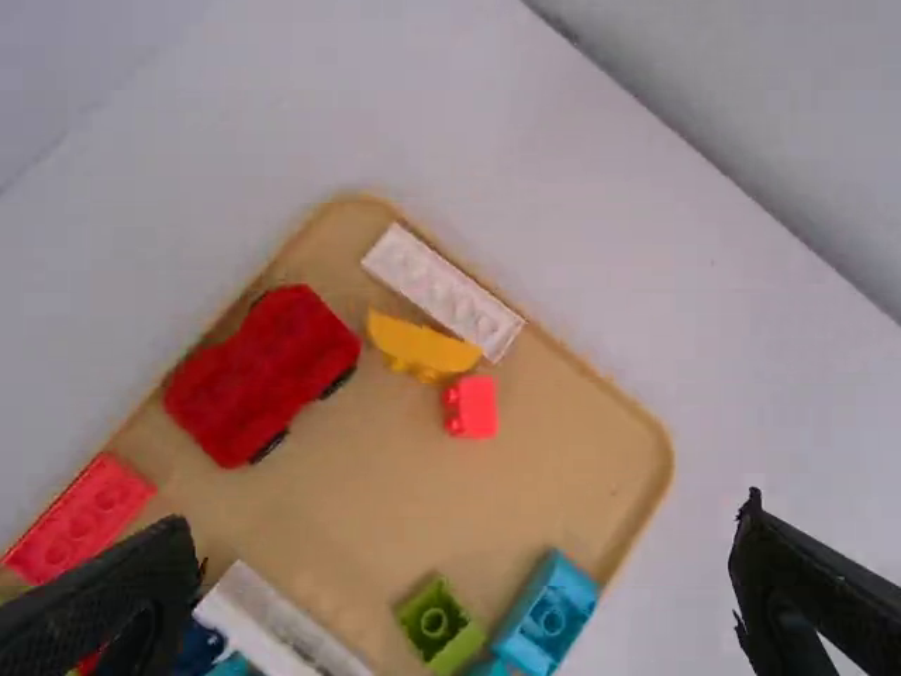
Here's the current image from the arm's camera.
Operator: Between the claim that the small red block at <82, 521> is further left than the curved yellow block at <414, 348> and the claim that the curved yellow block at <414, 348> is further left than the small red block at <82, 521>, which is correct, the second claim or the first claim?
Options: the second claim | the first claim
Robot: the first claim
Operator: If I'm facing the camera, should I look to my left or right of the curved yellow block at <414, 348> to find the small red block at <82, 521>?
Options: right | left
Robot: right
